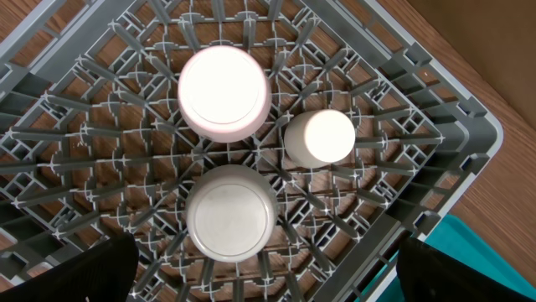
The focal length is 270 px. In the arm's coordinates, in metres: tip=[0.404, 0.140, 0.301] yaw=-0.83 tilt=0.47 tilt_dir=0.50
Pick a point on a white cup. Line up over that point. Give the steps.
White cup: pixel (321, 131)
Going straight down, the gripper lands at: (244, 182)
Offset right in the image ≈ 0.079 m
Offset up in the image ≈ 0.057 m
Image right, in the arm's axes = (cos(yaw), sin(yaw)) = (cos(-0.83), sin(-0.83)) = (0.675, -0.738)
Image up, in the arm's axes = (-sin(yaw), cos(yaw)) = (0.738, 0.675)
Move = offset right * image right + offset up * image up = 0.079 * (0.675, -0.738) + 0.057 * (0.738, 0.675) = (0.095, -0.020) m
Goal = tip + move = (0.404, 0.140) + (0.095, -0.020) = (0.499, 0.120) m
Length of the move = sqrt(0.095^2 + (-0.020)^2) = 0.097 m
Lined up before the move (within 0.02 m)? 0.097 >= 0.02, so no
